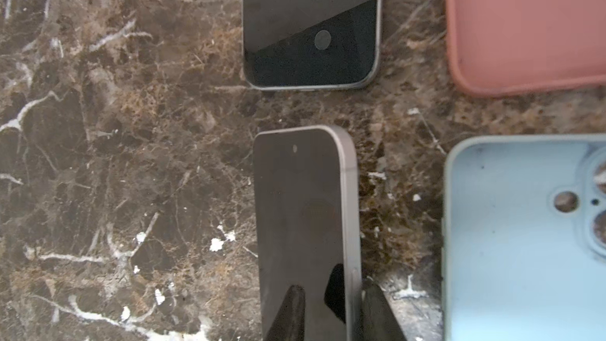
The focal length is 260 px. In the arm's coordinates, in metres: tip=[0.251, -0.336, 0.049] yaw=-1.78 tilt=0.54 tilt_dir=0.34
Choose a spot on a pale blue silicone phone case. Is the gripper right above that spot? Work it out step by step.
Pale blue silicone phone case: pixel (527, 284)
Where the gripper would land: (330, 302)
Offset right in the image ≈ 0.073 m
Offset up in the image ≈ 0.001 m
Image right, in the arm's axes = (cos(yaw), sin(yaw)) = (cos(-1.78), sin(-1.78)) = (-0.208, -0.978)
Image up, in the arm's axes = (-sin(yaw), cos(yaw)) = (0.978, -0.208)
Move = offset right · image right + offset up · image up = 0.073 · (-0.208, -0.978) + 0.001 · (0.978, -0.208) = (-0.014, -0.072) m
Goal = tip + move = (0.251, -0.336) + (-0.014, -0.072) = (0.237, -0.408) m
Length of the move = √((-0.014)² + (-0.072)²) = 0.073 m
Lined up (within 0.02 m)? 0.073 ≥ 0.02, so no
